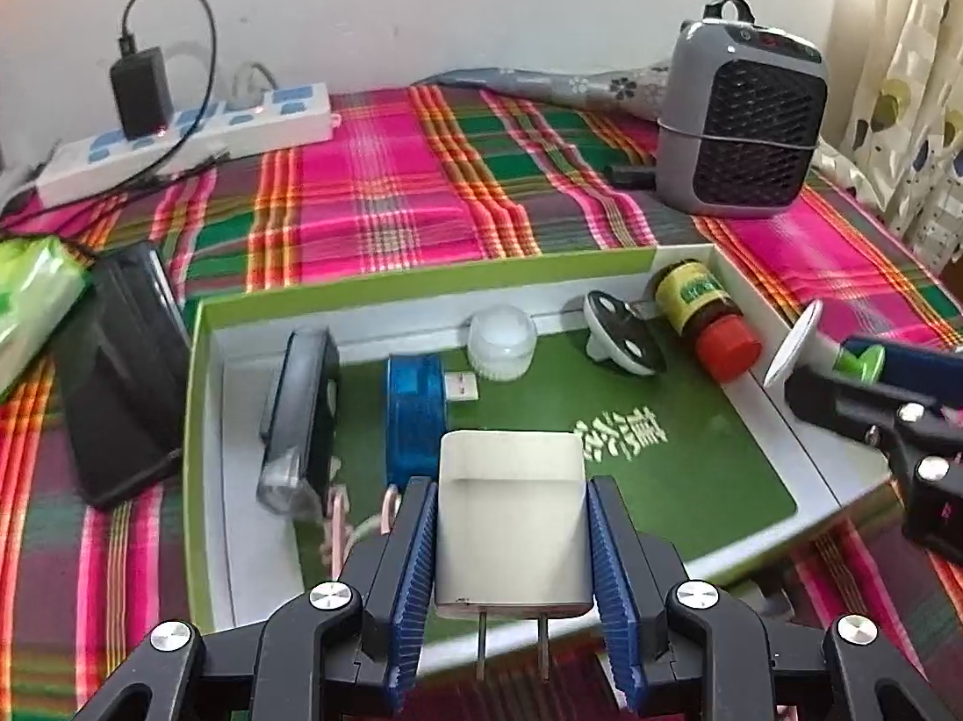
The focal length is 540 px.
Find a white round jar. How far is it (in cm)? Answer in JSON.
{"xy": [503, 341], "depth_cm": 21.2}
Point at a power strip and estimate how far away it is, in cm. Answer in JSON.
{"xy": [191, 151], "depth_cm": 33.4}
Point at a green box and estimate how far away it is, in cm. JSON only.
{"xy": [420, 281], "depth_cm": 21.4}
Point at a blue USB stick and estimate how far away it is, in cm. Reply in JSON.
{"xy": [415, 405], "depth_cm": 18.8}
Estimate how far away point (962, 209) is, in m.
0.64
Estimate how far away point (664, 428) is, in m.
0.21
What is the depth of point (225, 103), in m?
0.37
